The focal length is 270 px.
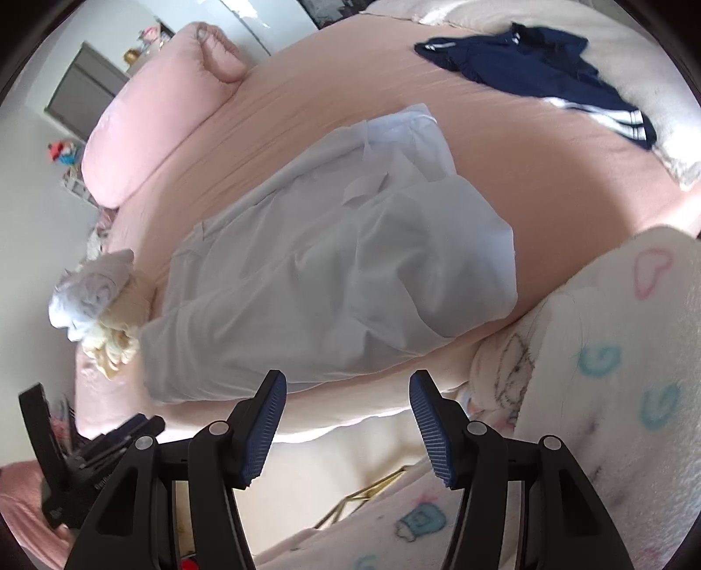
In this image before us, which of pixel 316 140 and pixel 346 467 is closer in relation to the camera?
pixel 316 140

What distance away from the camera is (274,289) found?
0.582ft

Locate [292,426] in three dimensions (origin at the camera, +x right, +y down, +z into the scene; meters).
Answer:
(-0.050, 0.101, 0.208)

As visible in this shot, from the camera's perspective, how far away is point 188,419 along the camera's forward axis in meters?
0.253

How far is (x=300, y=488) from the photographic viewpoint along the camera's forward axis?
0.633 m

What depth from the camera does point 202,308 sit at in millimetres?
199

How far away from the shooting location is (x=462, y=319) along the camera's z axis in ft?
0.405

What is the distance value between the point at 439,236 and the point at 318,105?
398 mm

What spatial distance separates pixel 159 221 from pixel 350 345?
60.6cm

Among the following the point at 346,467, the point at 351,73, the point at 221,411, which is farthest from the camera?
the point at 346,467

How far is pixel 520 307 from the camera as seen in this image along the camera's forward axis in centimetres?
14.7

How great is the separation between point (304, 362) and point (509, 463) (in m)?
0.124

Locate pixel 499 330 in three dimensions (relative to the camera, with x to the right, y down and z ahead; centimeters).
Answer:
(8.9, 1.5, 14.7)

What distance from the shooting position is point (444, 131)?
226 millimetres

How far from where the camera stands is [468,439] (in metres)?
0.069

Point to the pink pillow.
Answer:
(145, 119)

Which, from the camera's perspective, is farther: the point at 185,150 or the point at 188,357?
the point at 185,150

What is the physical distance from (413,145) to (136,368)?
1.611 feet
